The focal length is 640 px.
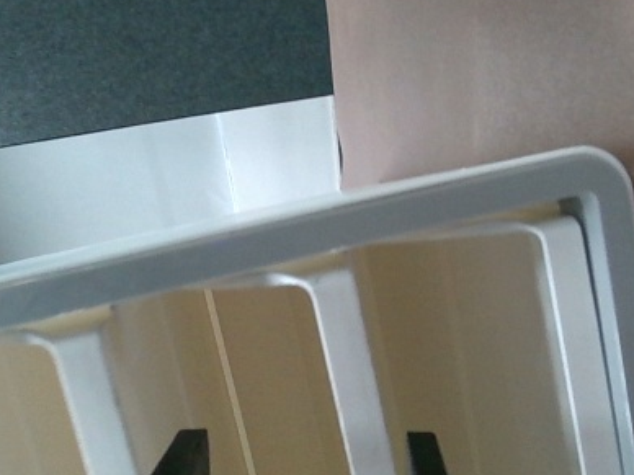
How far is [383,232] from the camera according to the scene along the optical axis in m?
0.16

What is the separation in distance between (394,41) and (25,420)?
0.955 ft

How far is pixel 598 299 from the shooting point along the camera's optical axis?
179 millimetres

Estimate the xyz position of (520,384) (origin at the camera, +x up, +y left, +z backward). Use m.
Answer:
(-0.046, -0.063, -0.194)

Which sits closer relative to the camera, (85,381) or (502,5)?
(85,381)

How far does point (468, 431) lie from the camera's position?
7.62 inches

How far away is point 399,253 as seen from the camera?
7.02 inches

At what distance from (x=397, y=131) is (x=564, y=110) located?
0.21 m

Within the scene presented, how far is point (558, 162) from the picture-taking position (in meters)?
0.17

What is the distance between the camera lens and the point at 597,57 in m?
0.19

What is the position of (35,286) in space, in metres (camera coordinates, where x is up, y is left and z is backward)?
(-0.012, 0.066, -0.152)

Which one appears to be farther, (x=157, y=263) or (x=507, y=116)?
(x=507, y=116)

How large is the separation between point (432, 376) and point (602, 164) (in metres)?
0.08

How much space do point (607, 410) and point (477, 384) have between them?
3.8 centimetres

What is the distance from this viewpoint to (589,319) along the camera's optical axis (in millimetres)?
179

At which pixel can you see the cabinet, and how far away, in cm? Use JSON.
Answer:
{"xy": [469, 199], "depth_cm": 16.2}

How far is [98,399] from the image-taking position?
0.16 m
